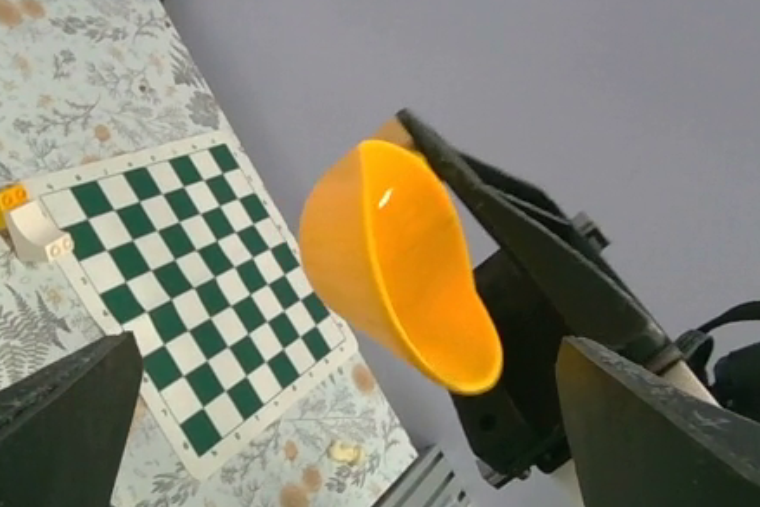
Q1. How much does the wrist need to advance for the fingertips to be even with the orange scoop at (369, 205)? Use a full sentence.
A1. Looking down the gripper's axis, the fingertips are behind the orange scoop at (369, 205) by 5.7 cm.

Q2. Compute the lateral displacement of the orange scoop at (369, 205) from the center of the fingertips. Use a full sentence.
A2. Lining my fingers up with the orange scoop at (369, 205) takes a sideways move of 0.6 cm to the right.

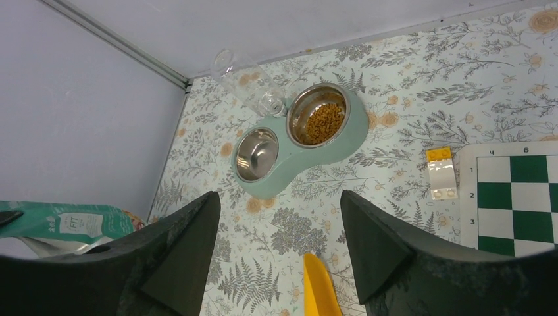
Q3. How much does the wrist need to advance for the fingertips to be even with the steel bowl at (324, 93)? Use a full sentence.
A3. Looking down the gripper's axis, the fingertips are behind the steel bowl at (324, 93) by 37.3 cm.

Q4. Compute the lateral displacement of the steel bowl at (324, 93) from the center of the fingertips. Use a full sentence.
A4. Lining my fingers up with the steel bowl at (324, 93) takes a sideways move of 8.4 cm to the right.

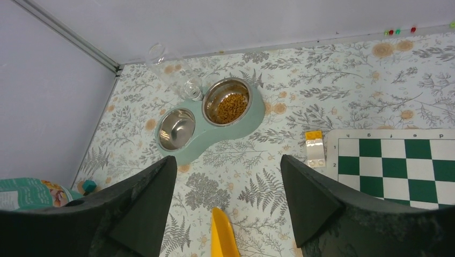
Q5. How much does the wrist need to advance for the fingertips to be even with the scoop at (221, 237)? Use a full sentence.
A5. Looking down the gripper's axis, the fingertips are behind the scoop at (221, 237) by 4.5 cm.

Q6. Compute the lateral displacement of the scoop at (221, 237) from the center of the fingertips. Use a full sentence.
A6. Lining my fingers up with the scoop at (221, 237) takes a sideways move of 1.4 cm to the left.

